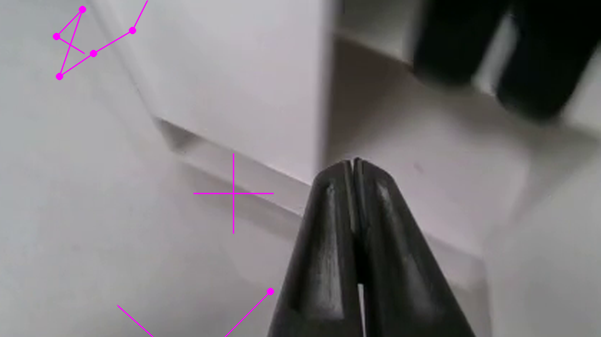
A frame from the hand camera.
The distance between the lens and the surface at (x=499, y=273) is 0.662 m.
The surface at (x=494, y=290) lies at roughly 0.678 m from the camera.
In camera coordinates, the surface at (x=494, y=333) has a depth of 0.663 m.
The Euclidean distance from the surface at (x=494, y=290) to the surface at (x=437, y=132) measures 0.255 m.
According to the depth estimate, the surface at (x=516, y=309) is 0.599 m from the camera.
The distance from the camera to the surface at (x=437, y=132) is 0.678 m.
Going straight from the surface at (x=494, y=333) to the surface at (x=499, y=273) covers 0.091 m.
